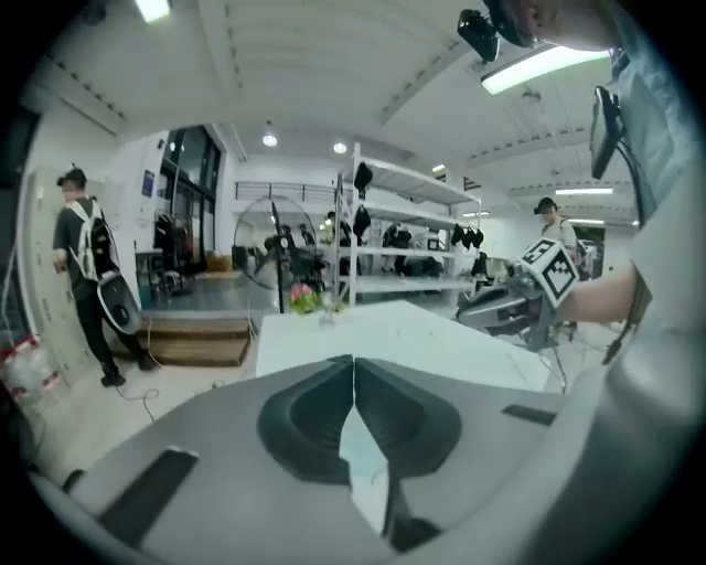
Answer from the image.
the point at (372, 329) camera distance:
0.56 metres
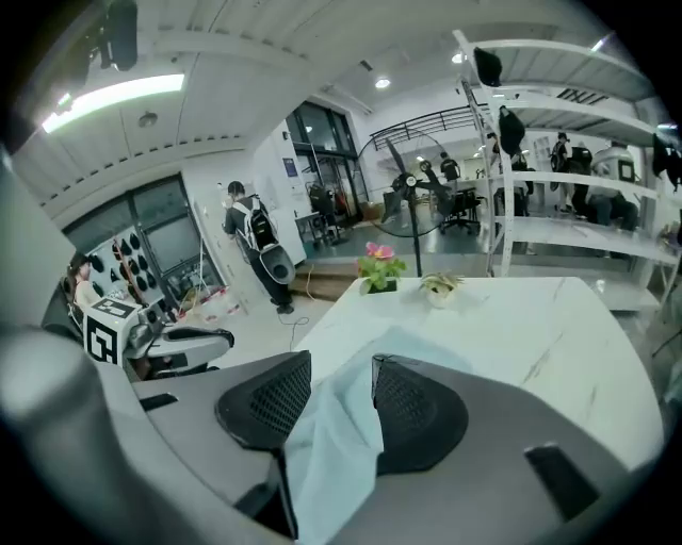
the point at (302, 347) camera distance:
0.32 metres
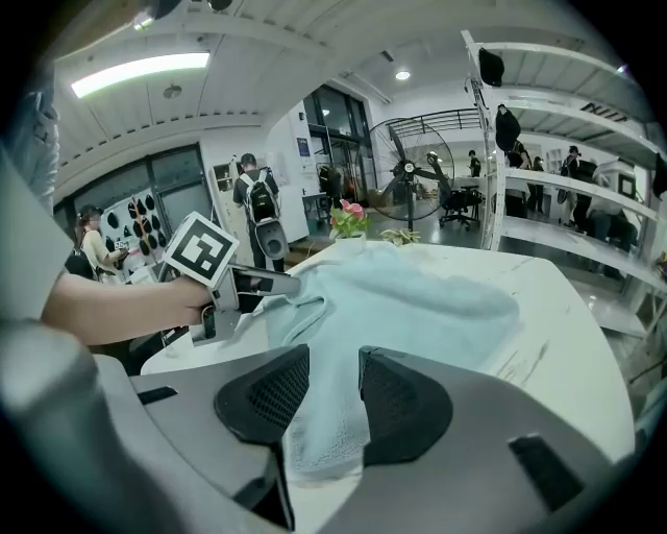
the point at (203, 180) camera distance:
2.07 metres
